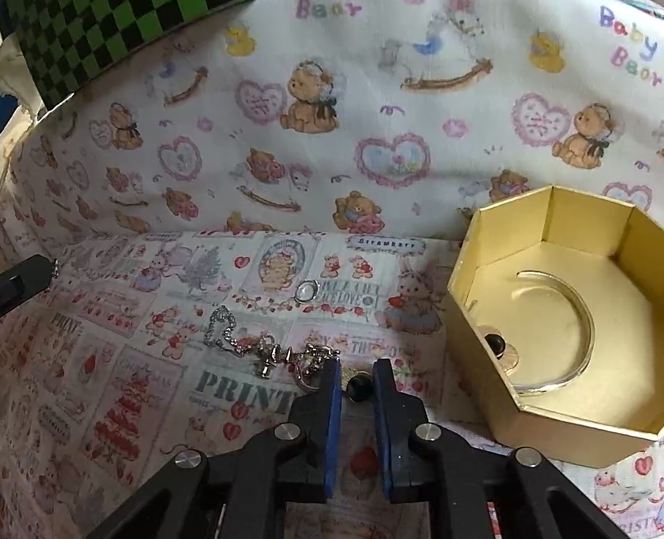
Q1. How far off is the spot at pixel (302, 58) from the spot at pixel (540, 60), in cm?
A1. 10.1 cm

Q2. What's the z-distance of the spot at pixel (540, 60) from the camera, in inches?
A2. Estimated at 3.6 in.

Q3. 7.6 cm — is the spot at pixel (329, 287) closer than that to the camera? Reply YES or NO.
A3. NO

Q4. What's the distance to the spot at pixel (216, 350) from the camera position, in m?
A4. Maybe 0.155 m.

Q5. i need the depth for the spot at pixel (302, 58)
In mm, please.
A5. The camera is 122 mm from the spot at pixel (302, 58).

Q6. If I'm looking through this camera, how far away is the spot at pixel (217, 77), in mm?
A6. The camera is 136 mm from the spot at pixel (217, 77).

